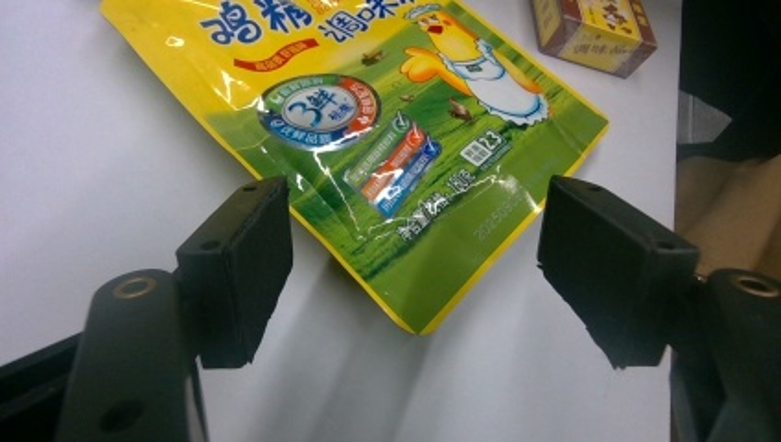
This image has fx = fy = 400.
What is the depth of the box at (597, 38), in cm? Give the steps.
Physical size ≈ 6.0 cm
Opposite edges: (538, 38), (652, 38)
Apparent size = 652 - 538 = 114 px
Depth = focal length * physical size / apparent size = 400 * 6.0 / 114 = 21.1 cm
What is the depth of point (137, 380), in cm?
5.0
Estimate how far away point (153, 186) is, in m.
0.128
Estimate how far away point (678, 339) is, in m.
0.075
